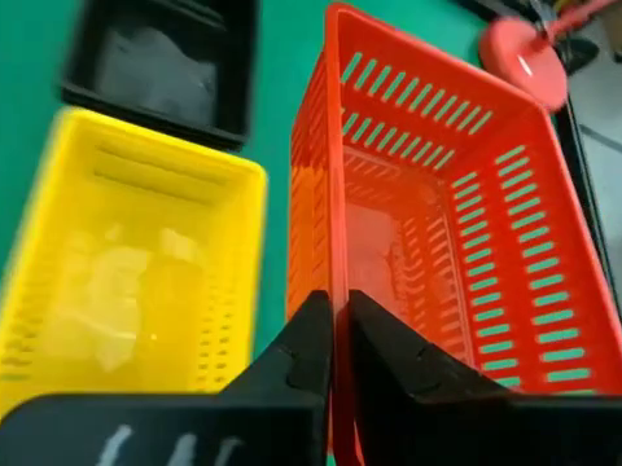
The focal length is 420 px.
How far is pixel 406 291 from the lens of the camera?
0.193m

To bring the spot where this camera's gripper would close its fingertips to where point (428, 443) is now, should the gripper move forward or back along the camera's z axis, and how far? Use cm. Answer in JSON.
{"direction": "back", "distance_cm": 5.7}

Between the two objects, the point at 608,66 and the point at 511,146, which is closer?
the point at 511,146

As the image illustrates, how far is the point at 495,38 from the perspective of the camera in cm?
54.1

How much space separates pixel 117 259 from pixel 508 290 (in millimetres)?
221

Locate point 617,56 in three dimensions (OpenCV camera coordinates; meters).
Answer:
(2.160, -1.248, 3.015)

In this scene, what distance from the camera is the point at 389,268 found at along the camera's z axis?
0.638 feet

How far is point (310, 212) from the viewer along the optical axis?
13.7 centimetres

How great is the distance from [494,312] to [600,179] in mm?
2635

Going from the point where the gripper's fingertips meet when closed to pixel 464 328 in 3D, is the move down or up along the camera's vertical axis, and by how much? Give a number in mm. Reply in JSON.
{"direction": "down", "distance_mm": 26}

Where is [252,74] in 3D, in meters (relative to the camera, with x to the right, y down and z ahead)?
(-0.041, -0.109, 0.284)

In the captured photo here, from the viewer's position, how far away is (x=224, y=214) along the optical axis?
0.910ft

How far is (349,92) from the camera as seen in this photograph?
184 millimetres

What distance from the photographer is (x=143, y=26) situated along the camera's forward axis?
31.1 centimetres

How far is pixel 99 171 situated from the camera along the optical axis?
247 mm

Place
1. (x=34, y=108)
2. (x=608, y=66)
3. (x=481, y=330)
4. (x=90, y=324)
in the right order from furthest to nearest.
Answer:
1. (x=608, y=66)
2. (x=34, y=108)
3. (x=90, y=324)
4. (x=481, y=330)

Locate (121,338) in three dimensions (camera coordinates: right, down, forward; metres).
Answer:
(-0.114, 0.063, 0.244)

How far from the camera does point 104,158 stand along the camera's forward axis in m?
0.237

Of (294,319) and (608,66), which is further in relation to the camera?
(608,66)

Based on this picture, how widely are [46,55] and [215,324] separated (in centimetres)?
22.1

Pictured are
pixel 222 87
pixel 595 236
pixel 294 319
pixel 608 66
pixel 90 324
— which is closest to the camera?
pixel 294 319

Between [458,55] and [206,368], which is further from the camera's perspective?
[458,55]

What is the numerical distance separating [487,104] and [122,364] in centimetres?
23.9

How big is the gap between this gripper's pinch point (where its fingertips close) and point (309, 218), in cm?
3.8

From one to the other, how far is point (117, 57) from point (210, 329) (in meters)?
0.207

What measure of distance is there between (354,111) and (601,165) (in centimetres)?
273.7

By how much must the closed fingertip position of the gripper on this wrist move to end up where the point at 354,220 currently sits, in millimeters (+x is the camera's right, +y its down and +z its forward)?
(14, -24, 87)
